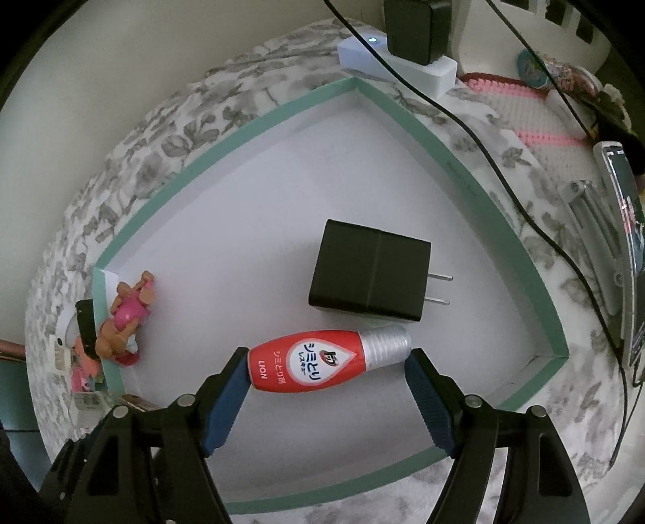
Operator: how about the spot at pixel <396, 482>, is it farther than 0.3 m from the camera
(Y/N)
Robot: N
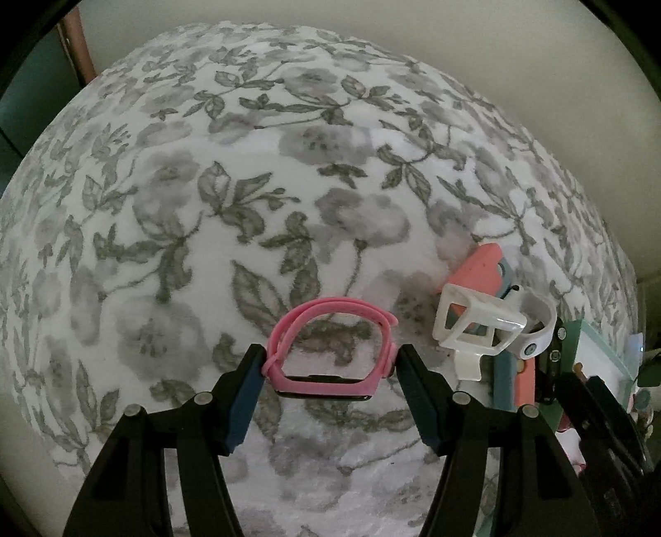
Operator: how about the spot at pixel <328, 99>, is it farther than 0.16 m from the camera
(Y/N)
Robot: Y
